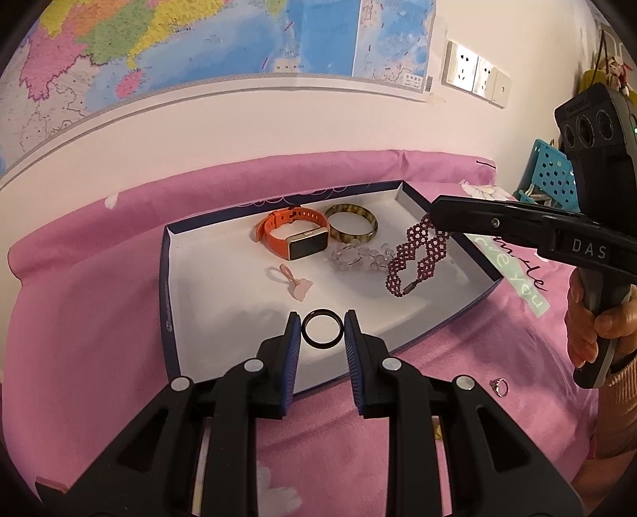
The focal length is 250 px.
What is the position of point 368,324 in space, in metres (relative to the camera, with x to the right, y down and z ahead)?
(0.039, 0.055, 0.190)

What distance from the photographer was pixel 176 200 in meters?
0.259

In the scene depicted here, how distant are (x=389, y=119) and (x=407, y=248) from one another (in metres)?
0.275

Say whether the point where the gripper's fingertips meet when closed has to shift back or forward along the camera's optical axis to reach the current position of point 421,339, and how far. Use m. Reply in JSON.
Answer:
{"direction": "forward", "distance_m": 0.036}

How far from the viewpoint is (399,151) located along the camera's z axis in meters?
0.362

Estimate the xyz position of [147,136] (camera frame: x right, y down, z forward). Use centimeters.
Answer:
(-20.4, -14.1, 20.8)

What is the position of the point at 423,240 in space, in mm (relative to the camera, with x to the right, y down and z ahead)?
(69, -11, 153)

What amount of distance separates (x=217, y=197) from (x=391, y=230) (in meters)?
0.214

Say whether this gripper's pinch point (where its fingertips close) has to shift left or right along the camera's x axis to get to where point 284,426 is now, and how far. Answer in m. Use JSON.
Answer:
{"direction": "left", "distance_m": 0.023}

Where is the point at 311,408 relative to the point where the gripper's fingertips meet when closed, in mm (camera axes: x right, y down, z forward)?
(-6, 67, 11)

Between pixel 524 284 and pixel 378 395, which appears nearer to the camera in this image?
pixel 378 395

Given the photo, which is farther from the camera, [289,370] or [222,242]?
[222,242]

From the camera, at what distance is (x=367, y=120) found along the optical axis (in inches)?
12.41

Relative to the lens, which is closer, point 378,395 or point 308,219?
point 378,395

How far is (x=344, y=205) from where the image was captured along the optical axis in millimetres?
286

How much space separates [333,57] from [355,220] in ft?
0.701

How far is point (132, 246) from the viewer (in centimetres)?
20.6

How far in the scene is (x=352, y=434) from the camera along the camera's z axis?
0.424 feet

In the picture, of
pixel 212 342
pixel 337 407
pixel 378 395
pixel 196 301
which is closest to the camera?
pixel 378 395

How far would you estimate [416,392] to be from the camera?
0.062 meters

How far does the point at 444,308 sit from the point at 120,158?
39.8cm

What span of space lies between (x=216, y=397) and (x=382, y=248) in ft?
0.718

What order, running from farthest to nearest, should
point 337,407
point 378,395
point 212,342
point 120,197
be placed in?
point 120,197 → point 212,342 → point 337,407 → point 378,395

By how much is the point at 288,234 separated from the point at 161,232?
14.1 centimetres

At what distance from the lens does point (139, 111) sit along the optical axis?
0.601 ft

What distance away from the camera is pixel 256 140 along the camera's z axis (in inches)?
10.98

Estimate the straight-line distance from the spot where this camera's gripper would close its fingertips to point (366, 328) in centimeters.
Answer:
7.1
